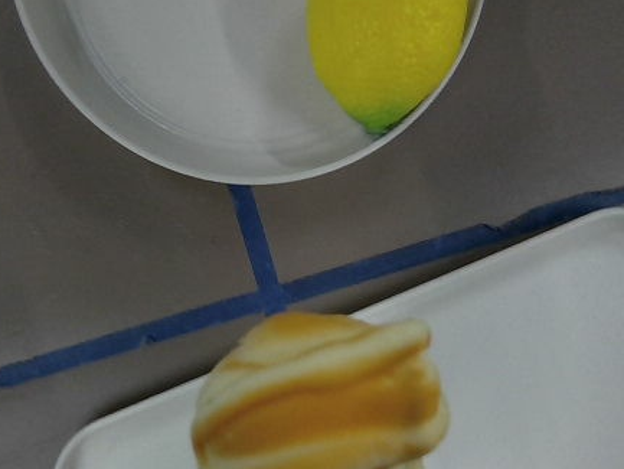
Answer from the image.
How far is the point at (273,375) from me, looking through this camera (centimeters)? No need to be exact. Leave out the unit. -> 14
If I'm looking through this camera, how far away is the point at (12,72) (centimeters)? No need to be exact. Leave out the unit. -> 29
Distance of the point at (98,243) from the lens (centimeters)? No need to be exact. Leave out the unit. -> 30
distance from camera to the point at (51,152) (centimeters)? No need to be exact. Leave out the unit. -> 29
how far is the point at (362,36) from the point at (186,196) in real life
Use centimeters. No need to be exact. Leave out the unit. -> 10
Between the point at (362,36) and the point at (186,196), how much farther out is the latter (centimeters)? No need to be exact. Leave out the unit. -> 5
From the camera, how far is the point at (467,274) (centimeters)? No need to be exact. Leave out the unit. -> 31
